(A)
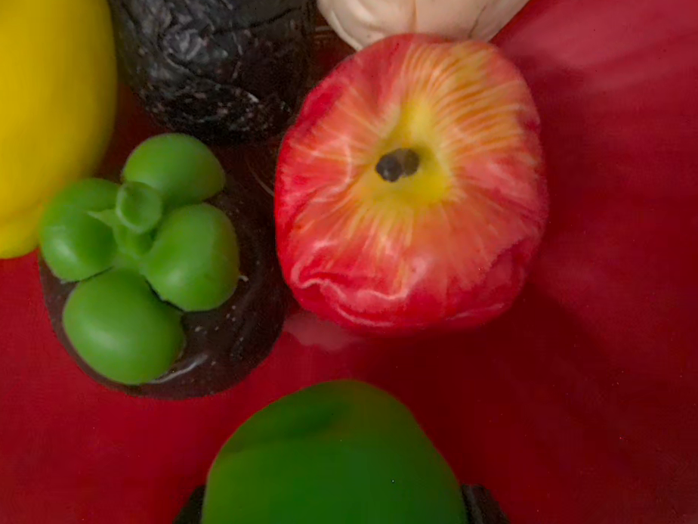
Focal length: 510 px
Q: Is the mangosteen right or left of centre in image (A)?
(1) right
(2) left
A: (2)
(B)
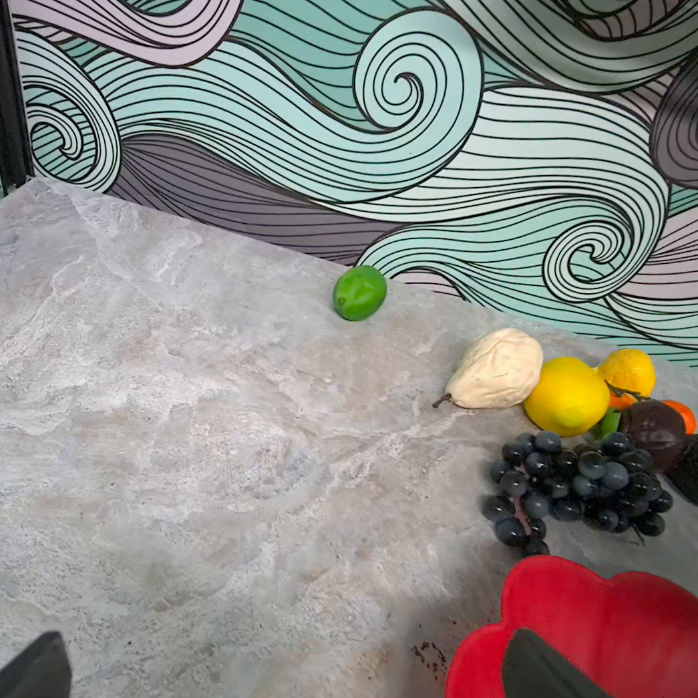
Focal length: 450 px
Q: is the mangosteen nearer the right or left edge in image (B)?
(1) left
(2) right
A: (2)
